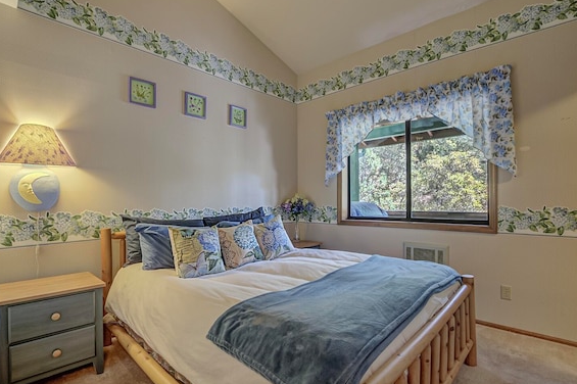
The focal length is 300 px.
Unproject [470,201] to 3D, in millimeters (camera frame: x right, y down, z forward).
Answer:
(1815, 98, 3053)

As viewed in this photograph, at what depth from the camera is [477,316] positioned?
2.90 metres

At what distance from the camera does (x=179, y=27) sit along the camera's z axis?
301 cm

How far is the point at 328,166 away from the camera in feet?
12.8

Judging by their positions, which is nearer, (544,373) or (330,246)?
(544,373)

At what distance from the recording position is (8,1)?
2.04 metres

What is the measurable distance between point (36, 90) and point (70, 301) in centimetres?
152

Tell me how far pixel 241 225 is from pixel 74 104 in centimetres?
160

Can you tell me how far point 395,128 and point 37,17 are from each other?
3.43m

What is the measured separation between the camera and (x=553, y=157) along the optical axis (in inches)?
100

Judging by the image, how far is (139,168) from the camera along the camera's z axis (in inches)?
106

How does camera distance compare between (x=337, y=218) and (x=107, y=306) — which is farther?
(x=337, y=218)

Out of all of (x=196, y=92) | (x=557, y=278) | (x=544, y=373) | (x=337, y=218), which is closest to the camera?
(x=544, y=373)

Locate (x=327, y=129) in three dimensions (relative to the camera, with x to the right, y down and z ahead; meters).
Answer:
(0.51, -0.82, 3.99)

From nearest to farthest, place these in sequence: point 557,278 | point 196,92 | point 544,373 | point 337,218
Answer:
point 544,373 → point 557,278 → point 196,92 → point 337,218

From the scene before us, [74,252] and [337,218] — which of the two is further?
[337,218]

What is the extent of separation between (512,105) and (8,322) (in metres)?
3.98

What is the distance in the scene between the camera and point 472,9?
115 inches

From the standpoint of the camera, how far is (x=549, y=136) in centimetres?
257

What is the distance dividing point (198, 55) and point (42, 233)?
85.2 inches

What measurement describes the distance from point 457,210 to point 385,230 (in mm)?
756

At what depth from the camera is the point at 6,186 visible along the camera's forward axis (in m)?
2.02

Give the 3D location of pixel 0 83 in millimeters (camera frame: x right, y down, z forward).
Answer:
(-1941, -732, 2011)
